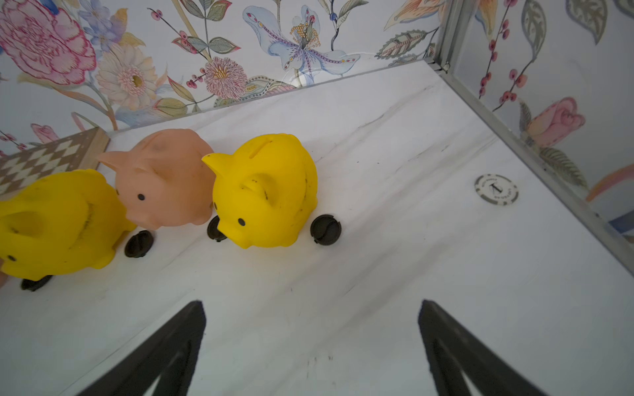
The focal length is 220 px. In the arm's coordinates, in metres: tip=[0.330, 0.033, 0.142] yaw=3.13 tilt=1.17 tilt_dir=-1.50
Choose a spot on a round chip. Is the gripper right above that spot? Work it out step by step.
Round chip: at (496, 189)
Spot straight below the gripper: (337, 355)
Offset right in the picture ≈ 0.195 m
Offset up in the picture ≈ 0.147 m
Picture right, in the arm's axes = (cos(yaw), sin(yaw)) = (cos(3.13), sin(3.13)) = (-1.000, 0.012)
Picture up, in the arm's axes = (-sin(yaw), cos(yaw)) = (-0.012, -1.000)
Move = offset right * picture right + offset up * picture up = 0.195 * (-1.000, 0.012) + 0.147 * (-0.012, -1.000) = (-0.197, -0.145) m
New position = tip + move = (0.330, 0.033) + (-0.197, -0.145) = (0.133, -0.112) m
Length of the move = sqrt((-0.197)^2 + (-0.145)^2) = 0.245 m
Lined up (within 0.02 m)? 0.245 >= 0.02, so no
